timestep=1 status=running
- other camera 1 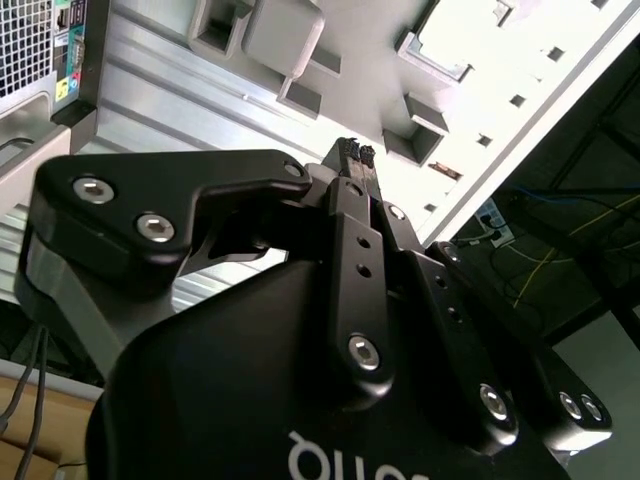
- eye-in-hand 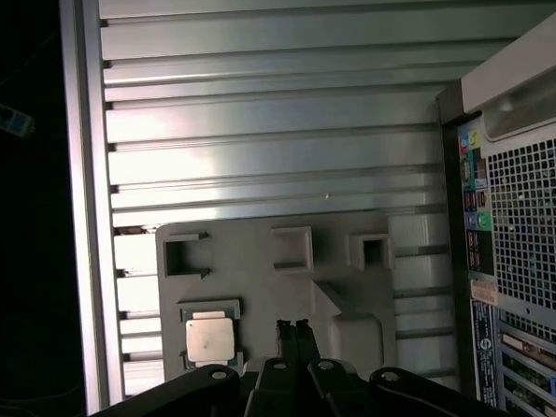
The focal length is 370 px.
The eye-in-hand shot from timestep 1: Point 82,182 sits 34.4 cm from the camera.
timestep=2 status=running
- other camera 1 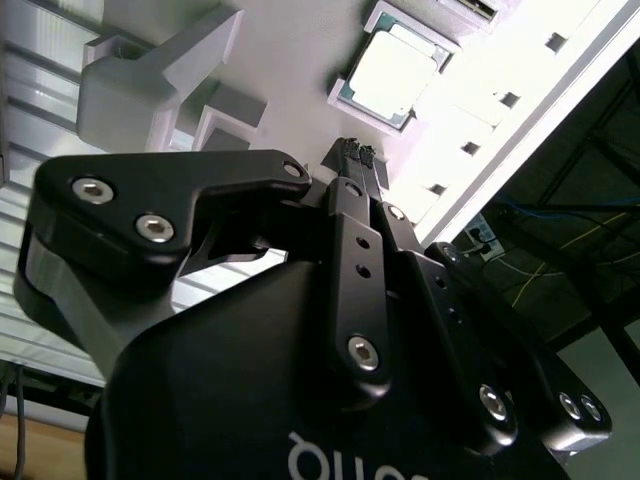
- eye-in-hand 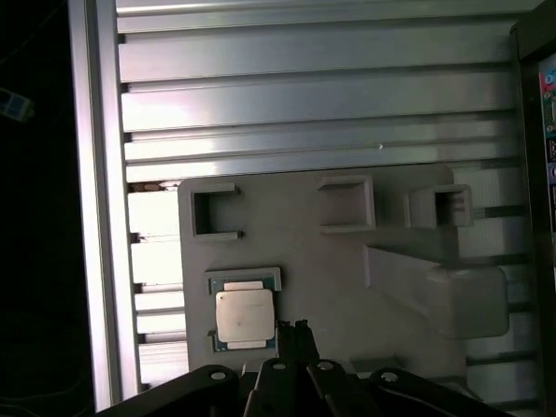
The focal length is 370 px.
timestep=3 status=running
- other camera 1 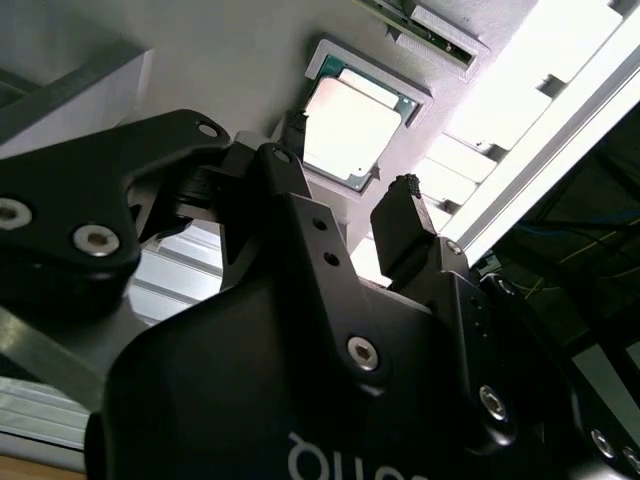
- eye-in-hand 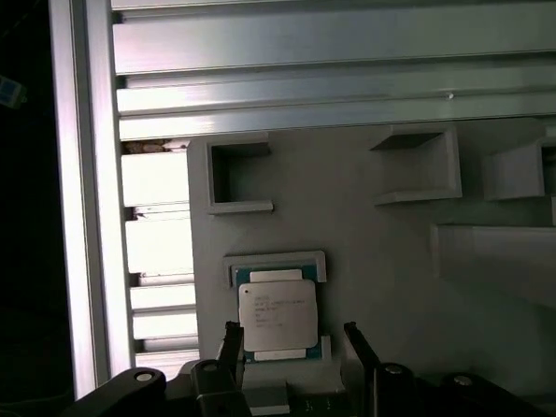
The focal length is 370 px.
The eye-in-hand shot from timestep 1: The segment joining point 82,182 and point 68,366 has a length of 107.9 cm.
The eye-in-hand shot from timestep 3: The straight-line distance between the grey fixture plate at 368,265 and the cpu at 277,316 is 6.2 cm.
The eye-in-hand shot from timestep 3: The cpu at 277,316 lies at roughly 20.0 cm from the camera.
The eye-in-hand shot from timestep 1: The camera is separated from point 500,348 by 33.0 cm.
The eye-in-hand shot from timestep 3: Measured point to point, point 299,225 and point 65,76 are 16.6 cm apart.
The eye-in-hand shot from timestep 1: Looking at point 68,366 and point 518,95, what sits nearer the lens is point 518,95.
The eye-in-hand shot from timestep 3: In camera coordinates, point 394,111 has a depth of 22.8 cm.
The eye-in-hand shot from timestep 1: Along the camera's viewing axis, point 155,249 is 34.6 cm out.
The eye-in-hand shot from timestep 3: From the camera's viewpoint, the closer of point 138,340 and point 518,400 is point 518,400.
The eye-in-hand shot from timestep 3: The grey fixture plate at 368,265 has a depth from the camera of 21.8 cm.
